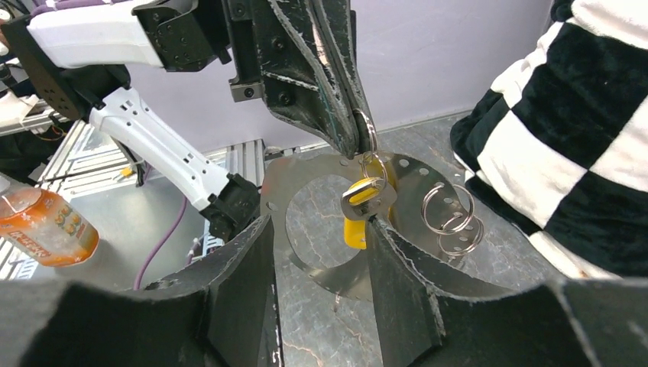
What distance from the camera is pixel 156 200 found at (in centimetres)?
72.5

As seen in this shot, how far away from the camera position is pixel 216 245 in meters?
0.615

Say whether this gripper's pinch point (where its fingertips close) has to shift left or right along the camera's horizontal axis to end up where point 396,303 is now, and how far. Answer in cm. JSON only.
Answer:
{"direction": "right", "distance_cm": 2.1}

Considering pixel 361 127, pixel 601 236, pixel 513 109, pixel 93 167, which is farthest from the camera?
pixel 93 167

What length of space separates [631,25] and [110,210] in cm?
93.1

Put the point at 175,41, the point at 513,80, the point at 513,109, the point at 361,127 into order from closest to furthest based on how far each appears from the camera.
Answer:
the point at 361,127 → the point at 175,41 → the point at 513,109 → the point at 513,80

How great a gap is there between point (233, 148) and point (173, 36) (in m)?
0.560

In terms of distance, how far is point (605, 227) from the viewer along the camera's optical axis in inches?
17.49

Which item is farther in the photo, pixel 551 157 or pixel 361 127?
pixel 551 157

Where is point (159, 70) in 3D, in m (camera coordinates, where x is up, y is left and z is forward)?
(0.236, 0.338, 0.679)

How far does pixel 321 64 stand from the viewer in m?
0.145

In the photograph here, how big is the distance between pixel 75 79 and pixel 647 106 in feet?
2.230

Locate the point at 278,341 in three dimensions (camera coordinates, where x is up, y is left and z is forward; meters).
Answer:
(-0.228, 0.064, 0.478)

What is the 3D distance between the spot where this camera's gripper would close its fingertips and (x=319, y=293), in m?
0.404

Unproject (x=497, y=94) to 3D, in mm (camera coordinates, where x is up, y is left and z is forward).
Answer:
(175, -341, 638)

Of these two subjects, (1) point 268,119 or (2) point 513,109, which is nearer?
(2) point 513,109

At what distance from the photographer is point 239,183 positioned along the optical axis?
0.513 metres

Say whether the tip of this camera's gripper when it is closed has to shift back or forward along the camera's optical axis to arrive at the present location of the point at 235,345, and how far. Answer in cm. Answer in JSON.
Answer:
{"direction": "back", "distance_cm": 6.6}

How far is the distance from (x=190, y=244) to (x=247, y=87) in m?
0.504

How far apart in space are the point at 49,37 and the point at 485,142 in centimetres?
63.4

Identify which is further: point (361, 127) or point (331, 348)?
point (331, 348)

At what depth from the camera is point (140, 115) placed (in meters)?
0.449

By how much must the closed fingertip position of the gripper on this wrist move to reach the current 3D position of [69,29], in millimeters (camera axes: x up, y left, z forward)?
(173, 252, 180)

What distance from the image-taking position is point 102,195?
763 mm

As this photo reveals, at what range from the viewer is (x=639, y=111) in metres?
0.389

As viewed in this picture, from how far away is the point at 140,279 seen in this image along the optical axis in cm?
58.2

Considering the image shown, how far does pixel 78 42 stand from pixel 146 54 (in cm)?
9.7
